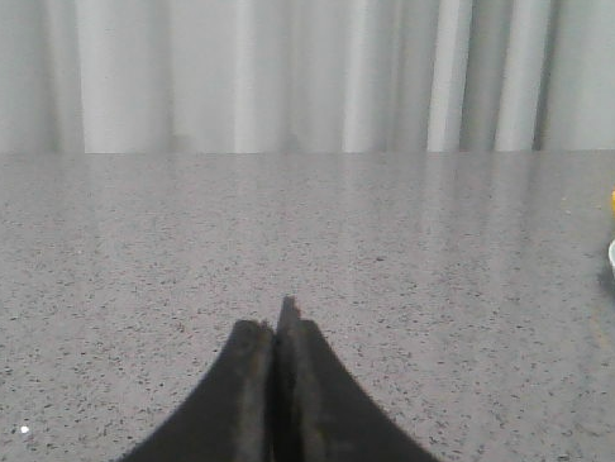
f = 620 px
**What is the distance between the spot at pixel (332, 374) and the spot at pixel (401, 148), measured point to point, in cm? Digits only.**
69.4

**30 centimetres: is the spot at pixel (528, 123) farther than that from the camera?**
yes

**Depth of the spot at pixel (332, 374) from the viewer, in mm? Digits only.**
96

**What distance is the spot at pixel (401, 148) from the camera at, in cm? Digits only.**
77.0

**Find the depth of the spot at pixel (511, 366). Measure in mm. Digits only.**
309

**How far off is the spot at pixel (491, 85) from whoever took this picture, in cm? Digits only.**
76.1

